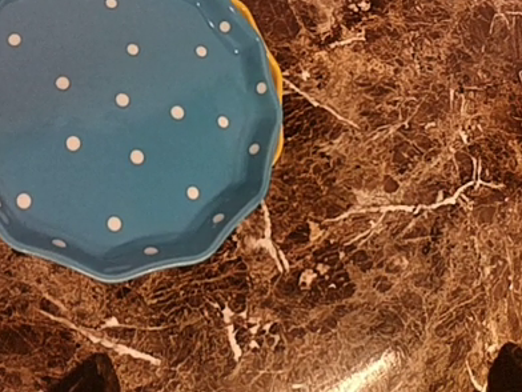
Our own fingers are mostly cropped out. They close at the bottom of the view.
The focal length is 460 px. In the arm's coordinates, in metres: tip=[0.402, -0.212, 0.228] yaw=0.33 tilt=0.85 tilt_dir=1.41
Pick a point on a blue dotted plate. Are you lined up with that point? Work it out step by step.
Blue dotted plate: pixel (112, 115)
Going straight down, the gripper lands at: (150, 311)
Offset right in the picture: about -0.036 m
Offset up in the picture: about 0.107 m
Picture right, in the arm's axes = (cos(yaw), sin(yaw)) = (cos(0.33), sin(0.33)) = (0.946, 0.324)
Picture up, in the arm's axes = (-sin(yaw), cos(yaw)) = (-0.324, 0.946)
Move = offset right * picture right + offset up * picture up = -0.036 * (0.946, 0.324) + 0.107 * (-0.324, 0.946) = (-0.069, 0.090) m
Goal = tip + move = (0.402, -0.212) + (-0.069, 0.090) = (0.333, -0.122) m
Distance to move = sqrt((-0.069)^2 + 0.090^2) = 0.113 m
Lined up (within 0.02 m)? 0.113 >= 0.02, so no
